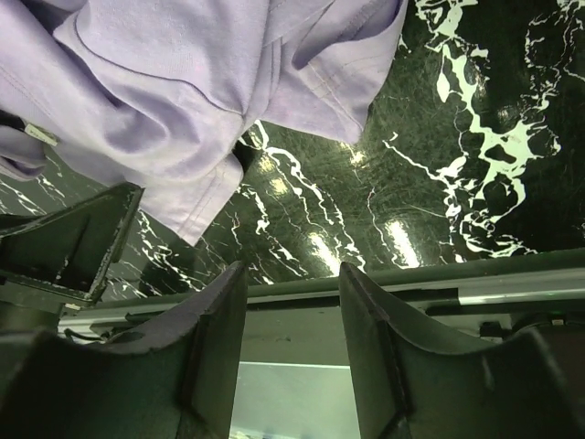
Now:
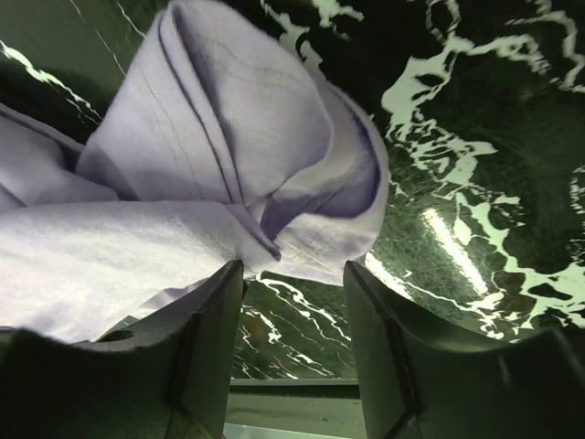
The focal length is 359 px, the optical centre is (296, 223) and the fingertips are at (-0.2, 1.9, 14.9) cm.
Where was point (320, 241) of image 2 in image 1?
[340, 77]
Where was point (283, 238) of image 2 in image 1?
[313, 65]
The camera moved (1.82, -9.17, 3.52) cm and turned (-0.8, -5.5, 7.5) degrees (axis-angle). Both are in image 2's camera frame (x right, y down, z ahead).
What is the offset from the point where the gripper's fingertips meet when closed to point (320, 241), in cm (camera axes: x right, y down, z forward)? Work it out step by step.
Match in image 1: (340, 77)
Lens distortion: small
Without the rotation = (340, 77) rotated by (0.8, 5.5, -7.5) degrees = (355, 62)
Shift in y = 62 - 241 = -179 px
Pixels from centre = 62 - 223 = -161 px
Depth = (focal length * move down - pixels from centre * move ahead) / shift = (359 * (-9.17) - (-161) * 3.52) / (-179) = (-3292.03 - (-566.72)) / (-179) = -2725.31 / (-179) = 15.2 cm
Right of the camera = (x - centre x) * depth / focal length = (320 - 296) * 15.2 / 359 = 1.0 cm
Down from the camera = (y - centre y) * depth / focal length = (241 - 223) * 15.2 / 359 = 0.8 cm
From the fingertips = (right, down, depth) - fingertips = (1.0, 0.8, 15.2) - (-0.2, 1.9, 14.9) = (1.2, -1.1, 0.3) cm
Would closing now pinch that exact spot? maybe
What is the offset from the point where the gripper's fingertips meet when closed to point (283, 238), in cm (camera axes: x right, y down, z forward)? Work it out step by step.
Match in image 1: (313, 65)
Lens distortion: small
Without the rotation = (313, 65) rotated by (0.8, 5.5, -7.5) degrees = (326, 55)
Shift in y = 55 - 238 = -183 px
Pixels from centre = 55 - 223 = -168 px
Depth = (focal length * move down - pixels from centre * move ahead) / shift = (359 * (-9.17) - (-168) * 3.52) / (-183) = (-3292.03 - (-591.36)) / (-183) = -2700.67 / (-183) = 14.8 cm
Right of the camera = (x - centre x) * depth / focal length = (283 - 296) * 14.8 / 359 = -0.5 cm
Down from the camera = (y - centre y) * depth / focal length = (238 - 223) * 14.8 / 359 = 0.6 cm
From the fingertips = (right, down, depth) - fingertips = (-0.5, 0.6, 14.8) - (-0.2, 1.9, 14.9) = (-0.3, -1.3, -0.1) cm
Would closing now pinch that exact spot? maybe
